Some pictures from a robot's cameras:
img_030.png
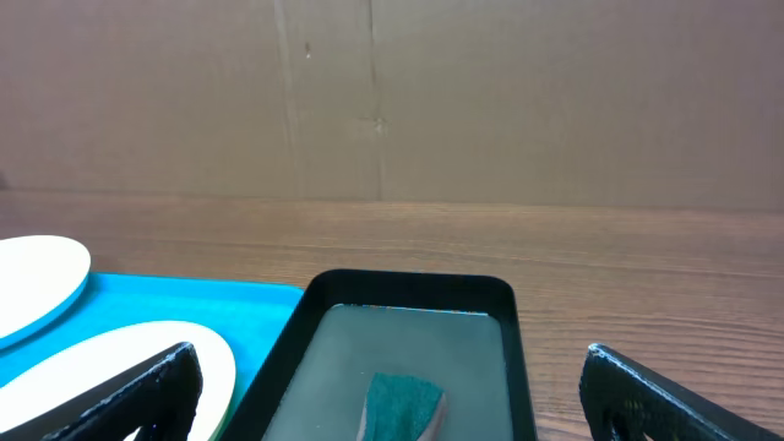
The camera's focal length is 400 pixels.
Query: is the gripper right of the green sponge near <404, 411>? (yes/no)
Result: No.
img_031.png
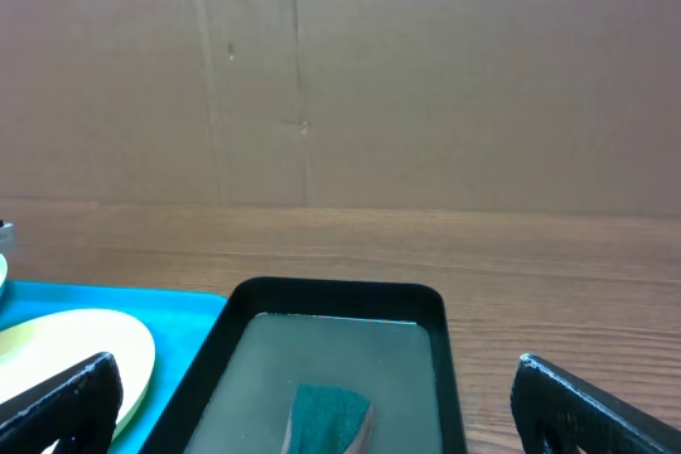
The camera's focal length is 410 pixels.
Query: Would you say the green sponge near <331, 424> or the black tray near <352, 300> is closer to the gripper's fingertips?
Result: The green sponge.
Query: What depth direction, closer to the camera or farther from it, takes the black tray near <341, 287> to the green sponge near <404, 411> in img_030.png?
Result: Closer.
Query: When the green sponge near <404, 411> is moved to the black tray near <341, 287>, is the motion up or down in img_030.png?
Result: Up.
